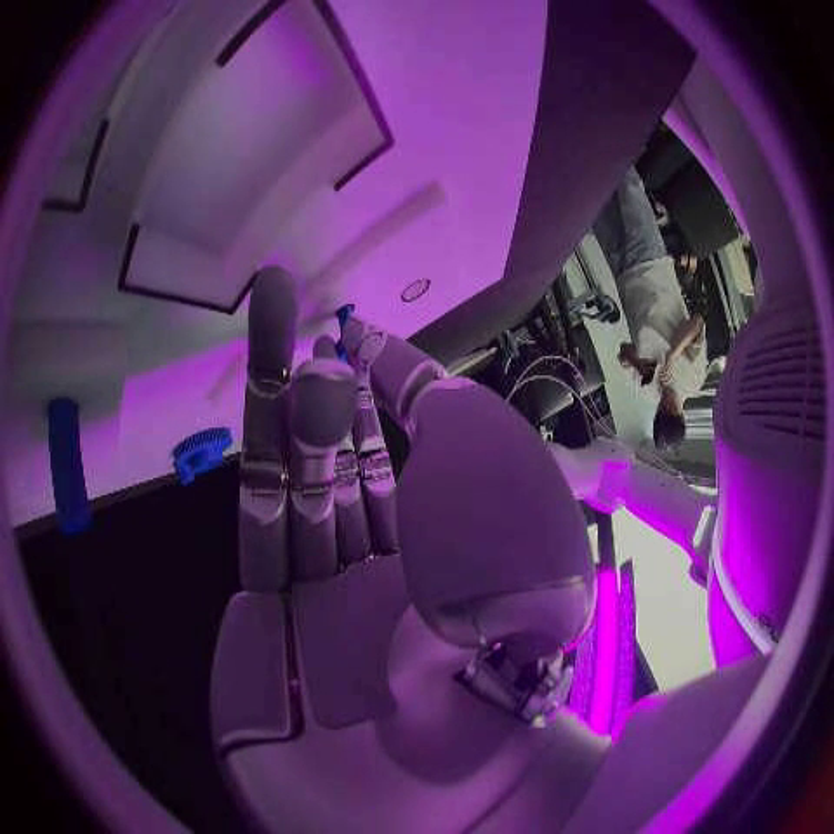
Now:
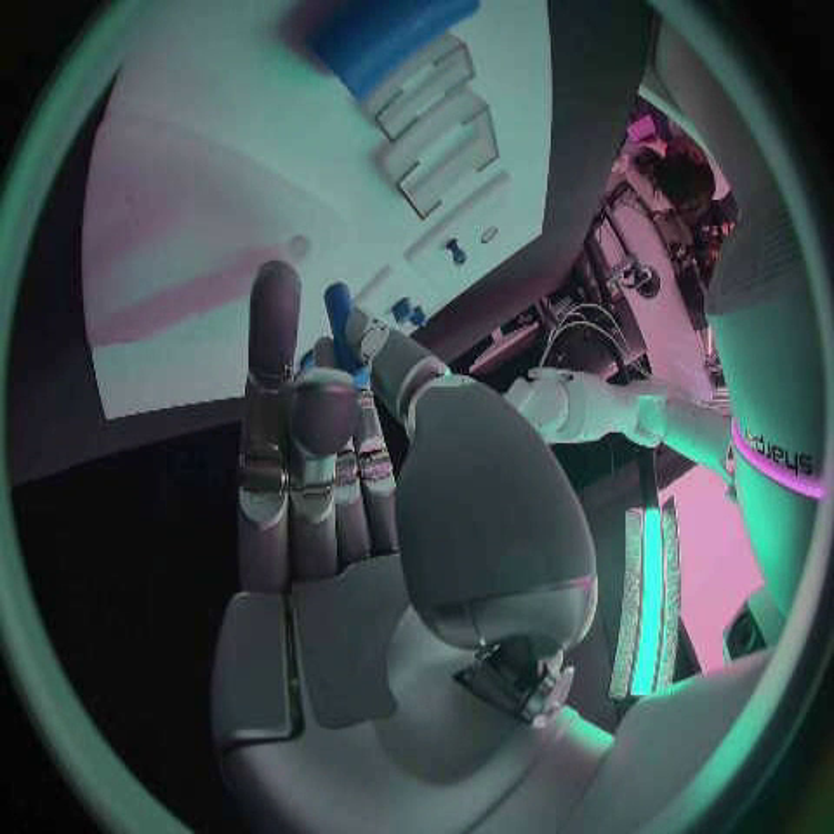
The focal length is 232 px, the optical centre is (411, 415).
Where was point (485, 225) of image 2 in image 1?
[409, 275]
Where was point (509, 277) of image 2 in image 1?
[458, 325]
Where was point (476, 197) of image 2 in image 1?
[381, 234]
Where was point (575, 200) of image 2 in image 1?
[555, 238]
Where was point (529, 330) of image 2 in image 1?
[485, 355]
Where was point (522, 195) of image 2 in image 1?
[475, 228]
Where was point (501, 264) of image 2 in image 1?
[444, 316]
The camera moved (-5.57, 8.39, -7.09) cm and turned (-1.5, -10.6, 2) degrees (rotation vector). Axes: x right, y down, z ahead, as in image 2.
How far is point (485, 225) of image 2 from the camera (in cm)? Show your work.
Match in image 1: (409, 275)
Lens distortion: too large to triangulate
Estimated depth: about 20.4 cm
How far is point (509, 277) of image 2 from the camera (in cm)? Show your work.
Match in image 1: (458, 325)
Lens distortion: too large to triangulate
Estimated depth: about 36.1 cm
